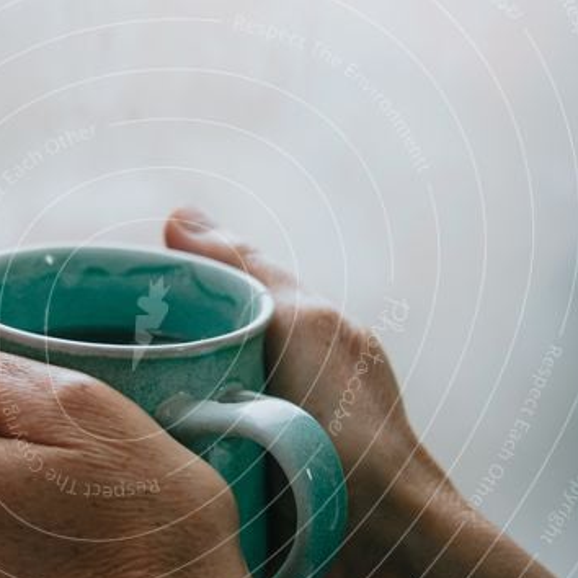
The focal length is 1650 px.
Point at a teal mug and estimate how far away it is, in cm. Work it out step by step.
Position in the image: (172, 376)
Edges: (25, 248), (342, 520)
Apparent size = sqrt((342 - 25)^2 + (520 - 248)^2) = 418 px
True size ≈ 10.8 cm
Depth = focal length * true size / apparent size = 1650 * 10.8 / 418 = 42.6 cm
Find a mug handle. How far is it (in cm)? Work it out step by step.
Position in the image: (297, 469)
Edges: (229, 392), (329, 567)
Apparent size = sqrt((329 - 229)^2 + (567 - 392)^2) = 202 px
True size ≈ 5.0 cm
Depth = focal length * true size / apparent size = 1650 * 5.0 / 202 = 40.8 cm
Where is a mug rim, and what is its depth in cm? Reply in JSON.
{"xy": [108, 348], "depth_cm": 40.4}
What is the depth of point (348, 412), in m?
0.521
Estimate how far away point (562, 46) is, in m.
0.551
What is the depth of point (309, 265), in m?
0.536
